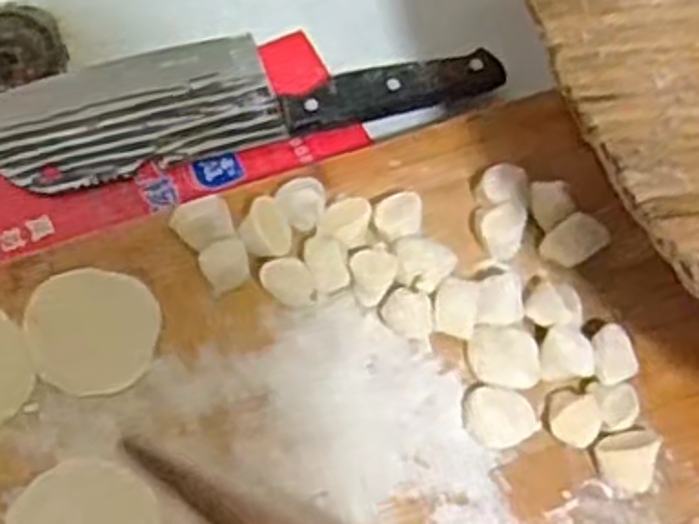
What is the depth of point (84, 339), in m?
0.519
